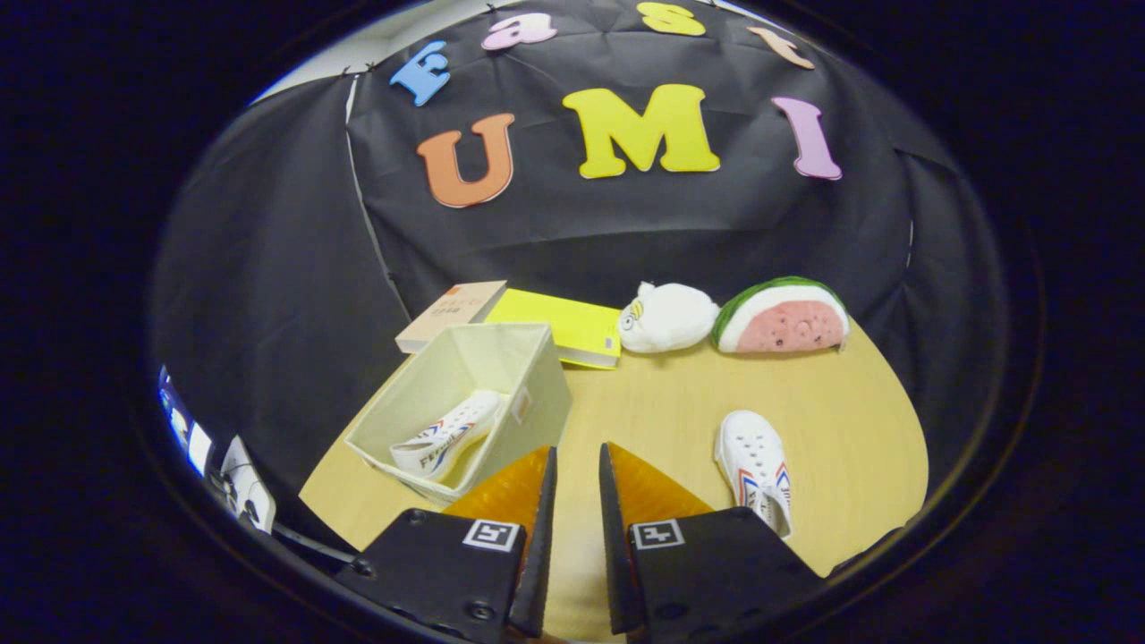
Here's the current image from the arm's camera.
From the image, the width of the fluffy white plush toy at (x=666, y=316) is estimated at 18.4 centimetres.
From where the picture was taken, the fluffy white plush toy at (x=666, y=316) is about 49.2 centimetres away.
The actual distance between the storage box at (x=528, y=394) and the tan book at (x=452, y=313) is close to 36.1 centimetres.
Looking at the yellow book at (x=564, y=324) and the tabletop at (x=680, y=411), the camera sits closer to the tabletop.
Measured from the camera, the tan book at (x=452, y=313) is 57.0 centimetres away.
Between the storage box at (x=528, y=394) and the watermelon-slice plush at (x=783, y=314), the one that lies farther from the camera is the watermelon-slice plush.
